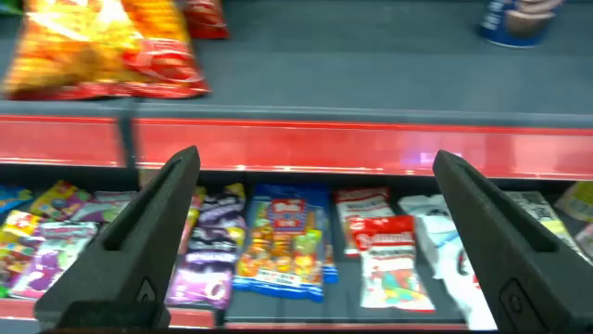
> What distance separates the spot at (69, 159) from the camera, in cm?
about 21.9 centimeters
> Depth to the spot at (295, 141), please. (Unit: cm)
about 20.4 centimeters
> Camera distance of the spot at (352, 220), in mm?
about 542 millimeters
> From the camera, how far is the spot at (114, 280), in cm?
about 6.9 centimeters
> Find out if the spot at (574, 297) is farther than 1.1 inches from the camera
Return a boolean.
true
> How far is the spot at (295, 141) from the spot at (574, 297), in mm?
about 158 millimeters
